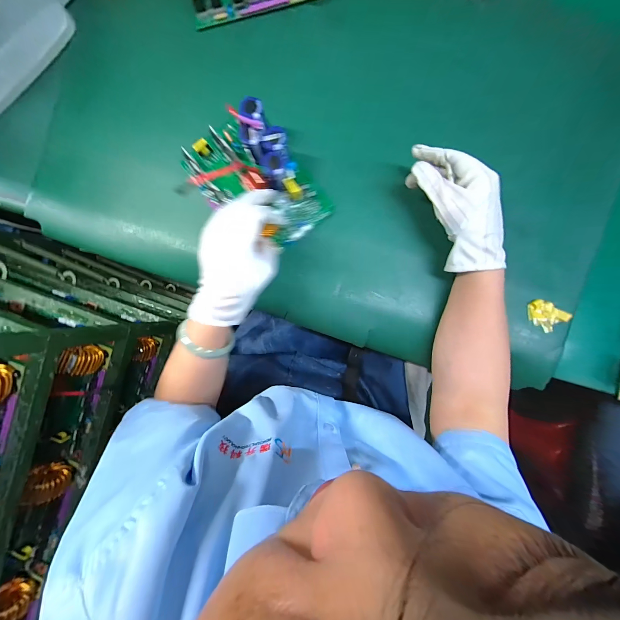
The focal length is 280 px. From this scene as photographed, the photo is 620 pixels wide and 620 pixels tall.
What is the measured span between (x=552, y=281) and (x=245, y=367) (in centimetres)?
47.1

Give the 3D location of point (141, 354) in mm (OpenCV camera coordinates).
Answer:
(-312, 83, 511)

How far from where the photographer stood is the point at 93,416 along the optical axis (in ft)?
1.436

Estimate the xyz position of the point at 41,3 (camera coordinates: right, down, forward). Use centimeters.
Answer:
(-37.9, -43.3, 38.9)

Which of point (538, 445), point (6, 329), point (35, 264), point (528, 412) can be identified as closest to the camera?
point (6, 329)

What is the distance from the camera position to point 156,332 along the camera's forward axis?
1.585ft

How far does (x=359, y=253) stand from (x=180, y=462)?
0.328 metres

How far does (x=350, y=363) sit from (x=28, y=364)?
446 millimetres

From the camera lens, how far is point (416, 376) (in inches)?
19.11

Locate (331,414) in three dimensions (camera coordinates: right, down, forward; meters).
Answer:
(0.029, 0.137, 0.363)

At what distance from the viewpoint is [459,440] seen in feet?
1.053

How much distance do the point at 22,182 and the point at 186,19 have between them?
0.357 m

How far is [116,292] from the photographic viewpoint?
0.682 meters

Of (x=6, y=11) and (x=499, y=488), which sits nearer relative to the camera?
(x=499, y=488)

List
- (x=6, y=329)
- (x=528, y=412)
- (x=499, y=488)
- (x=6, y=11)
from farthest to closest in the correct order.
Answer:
(x=528, y=412) → (x=6, y=11) → (x=6, y=329) → (x=499, y=488)

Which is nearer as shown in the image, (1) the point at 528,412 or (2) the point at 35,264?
(2) the point at 35,264

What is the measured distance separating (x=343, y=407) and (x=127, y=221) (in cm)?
43.3

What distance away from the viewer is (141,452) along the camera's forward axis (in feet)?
0.831

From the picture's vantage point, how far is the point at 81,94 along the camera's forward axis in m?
0.423

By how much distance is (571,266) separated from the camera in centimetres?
36.8

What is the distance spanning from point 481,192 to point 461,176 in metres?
0.028

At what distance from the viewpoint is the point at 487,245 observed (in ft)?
1.001

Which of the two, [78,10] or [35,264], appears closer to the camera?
[78,10]
